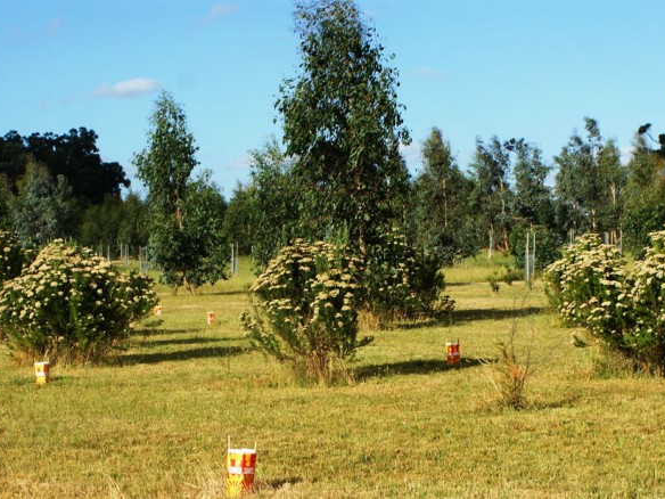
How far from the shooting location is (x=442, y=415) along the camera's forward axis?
11.5 metres

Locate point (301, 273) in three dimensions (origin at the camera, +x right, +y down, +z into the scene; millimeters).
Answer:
(-434, 339, 14774)

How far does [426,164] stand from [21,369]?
4994 centimetres

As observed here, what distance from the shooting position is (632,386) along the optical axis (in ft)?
43.6

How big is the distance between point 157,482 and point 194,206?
116ft

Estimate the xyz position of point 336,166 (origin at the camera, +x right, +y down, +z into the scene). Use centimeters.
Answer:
(9, -187, 2416)

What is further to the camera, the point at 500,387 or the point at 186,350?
the point at 186,350

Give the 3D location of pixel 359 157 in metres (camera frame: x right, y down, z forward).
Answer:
(0.59, -2.02, 23.50)

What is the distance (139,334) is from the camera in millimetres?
23848

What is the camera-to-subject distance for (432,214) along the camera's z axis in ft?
203

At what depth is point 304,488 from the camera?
26.5ft

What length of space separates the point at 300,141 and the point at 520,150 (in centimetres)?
4376

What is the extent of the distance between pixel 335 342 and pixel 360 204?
31.6ft

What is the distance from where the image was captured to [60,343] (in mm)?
17411

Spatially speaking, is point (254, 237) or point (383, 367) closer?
point (383, 367)

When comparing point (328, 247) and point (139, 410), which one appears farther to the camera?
point (328, 247)

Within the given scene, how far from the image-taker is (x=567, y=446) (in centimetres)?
969

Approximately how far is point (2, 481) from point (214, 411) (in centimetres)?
384

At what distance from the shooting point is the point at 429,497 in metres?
7.71

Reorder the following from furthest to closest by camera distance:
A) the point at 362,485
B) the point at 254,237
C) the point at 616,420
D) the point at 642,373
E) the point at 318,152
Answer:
the point at 254,237 → the point at 318,152 → the point at 642,373 → the point at 616,420 → the point at 362,485

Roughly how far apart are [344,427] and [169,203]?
3370 centimetres

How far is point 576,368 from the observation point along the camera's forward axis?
50.4ft

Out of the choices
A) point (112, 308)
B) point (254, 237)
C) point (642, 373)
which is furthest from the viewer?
point (254, 237)
